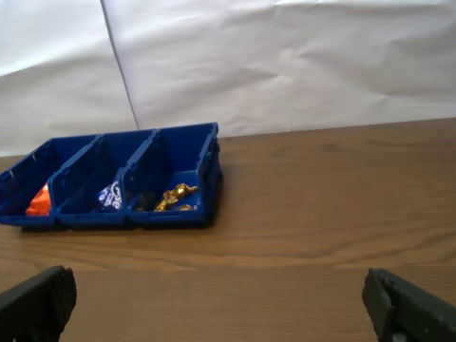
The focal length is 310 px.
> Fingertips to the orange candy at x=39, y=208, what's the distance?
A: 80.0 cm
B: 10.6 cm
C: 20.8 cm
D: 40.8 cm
D
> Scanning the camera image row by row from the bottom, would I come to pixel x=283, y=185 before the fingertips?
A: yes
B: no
B
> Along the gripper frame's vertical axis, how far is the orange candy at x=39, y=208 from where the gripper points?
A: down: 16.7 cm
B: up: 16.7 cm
A
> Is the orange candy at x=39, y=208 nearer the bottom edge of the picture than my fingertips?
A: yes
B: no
B
